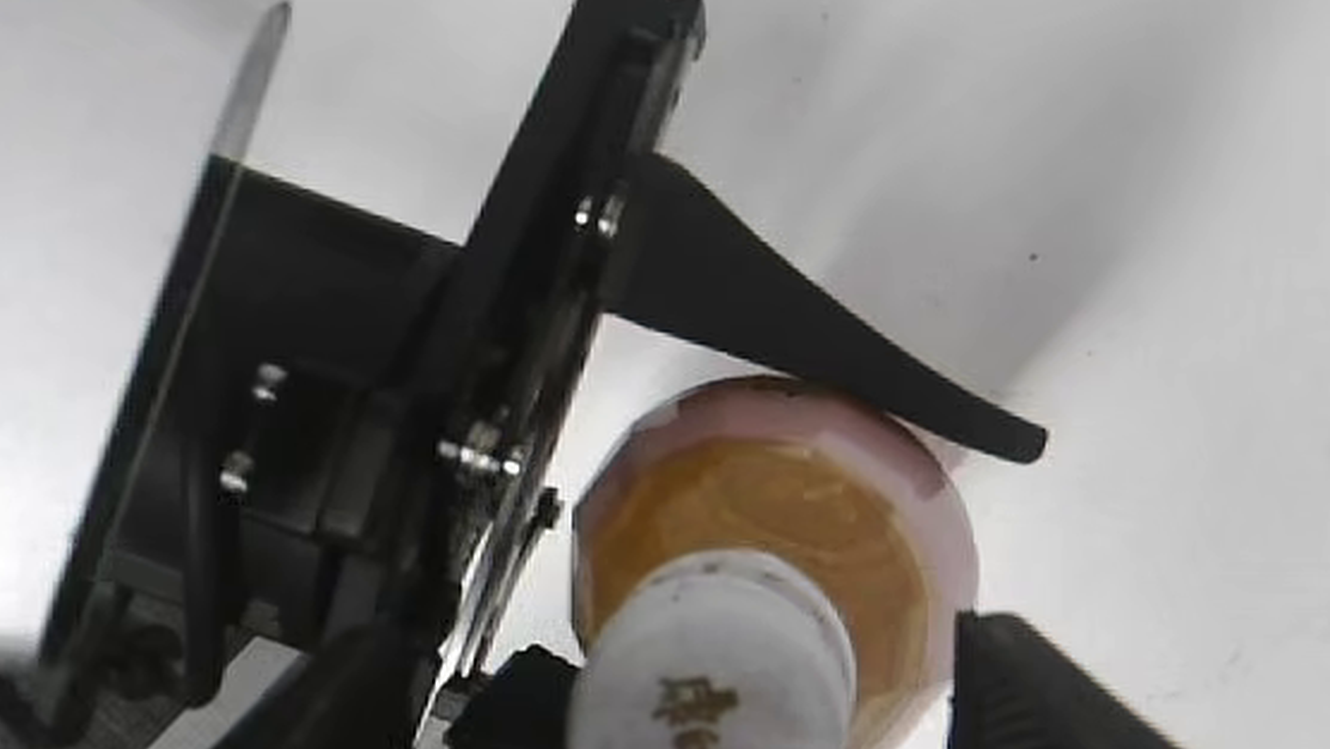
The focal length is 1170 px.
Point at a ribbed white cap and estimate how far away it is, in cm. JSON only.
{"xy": [714, 697], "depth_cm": 11.2}
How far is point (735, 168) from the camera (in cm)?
32.1
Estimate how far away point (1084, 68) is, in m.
0.30
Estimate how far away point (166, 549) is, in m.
0.15
